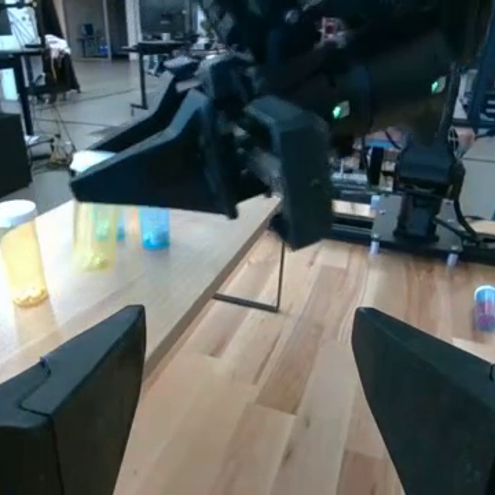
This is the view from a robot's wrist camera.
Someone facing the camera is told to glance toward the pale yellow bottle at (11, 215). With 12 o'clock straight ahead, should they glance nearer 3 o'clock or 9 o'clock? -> 3 o'clock
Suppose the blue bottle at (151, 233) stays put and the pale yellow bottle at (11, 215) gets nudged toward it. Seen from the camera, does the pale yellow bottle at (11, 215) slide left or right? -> right
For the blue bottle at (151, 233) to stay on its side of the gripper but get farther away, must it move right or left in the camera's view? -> left
